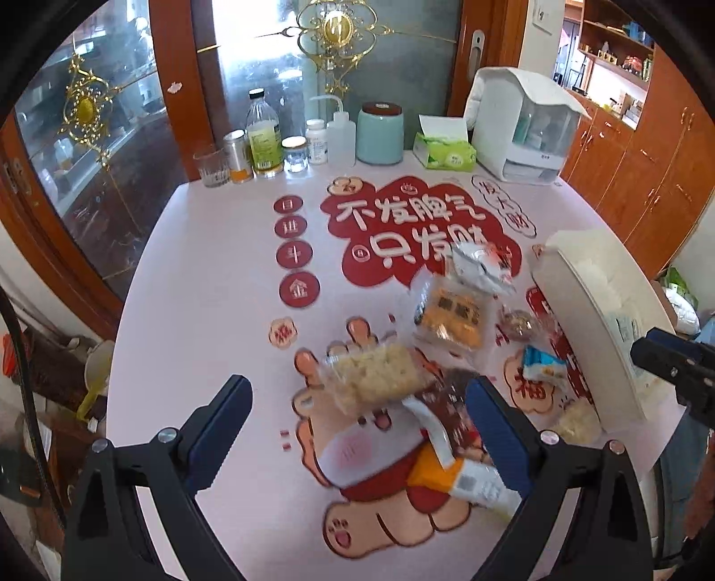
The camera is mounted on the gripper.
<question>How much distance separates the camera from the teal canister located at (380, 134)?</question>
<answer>49.9 centimeters.</answer>
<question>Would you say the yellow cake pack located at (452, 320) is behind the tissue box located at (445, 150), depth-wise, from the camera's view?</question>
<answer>No.</answer>
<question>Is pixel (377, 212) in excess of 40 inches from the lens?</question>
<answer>No.</answer>
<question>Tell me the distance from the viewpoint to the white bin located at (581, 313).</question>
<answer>28.2 centimeters.</answer>
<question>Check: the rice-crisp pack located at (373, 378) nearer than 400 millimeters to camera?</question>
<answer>Yes.</answer>
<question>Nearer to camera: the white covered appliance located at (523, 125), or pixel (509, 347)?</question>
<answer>Pixel (509, 347).</answer>
